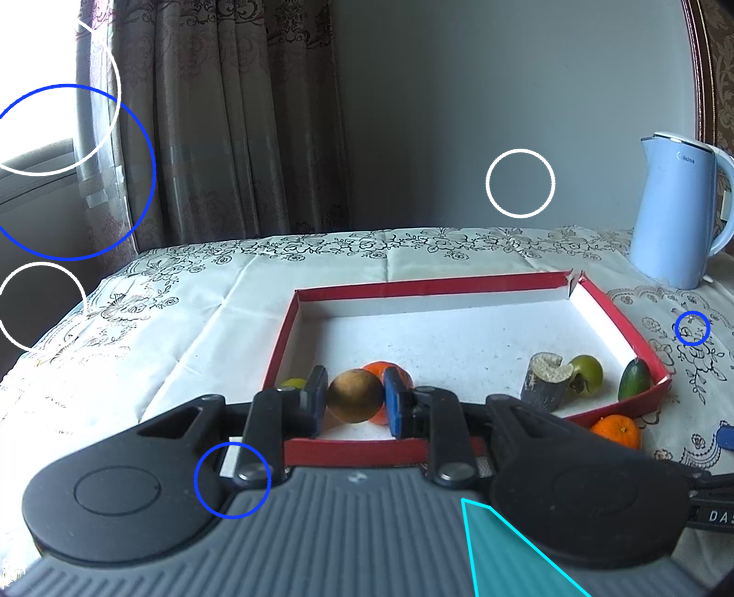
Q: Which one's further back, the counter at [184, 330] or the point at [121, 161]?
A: the point at [121, 161]
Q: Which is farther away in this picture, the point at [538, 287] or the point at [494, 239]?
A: the point at [494, 239]
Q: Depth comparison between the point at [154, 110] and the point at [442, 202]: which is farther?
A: the point at [442, 202]
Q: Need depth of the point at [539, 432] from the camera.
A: 2.9 inches
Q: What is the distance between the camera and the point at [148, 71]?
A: 20.0 inches
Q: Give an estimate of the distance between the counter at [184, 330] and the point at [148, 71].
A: 22.9 inches
